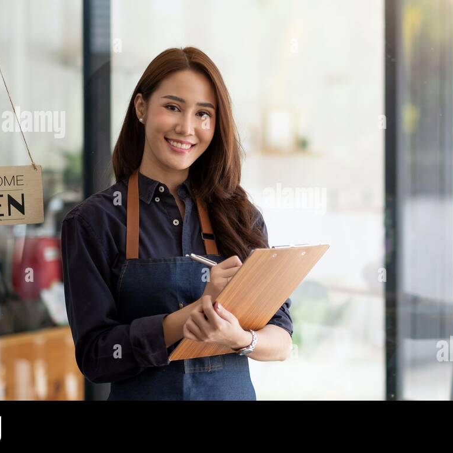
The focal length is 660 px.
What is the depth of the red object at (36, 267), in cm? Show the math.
Opposite edges: (36, 236), (36, 299)
True size ≈ 25.9 cm
Size in the image = 299 - 236 = 63 px
Distance from the camera = focal length · true size / size in the image = 660 · 25.9 / 63 = 271.3 cm
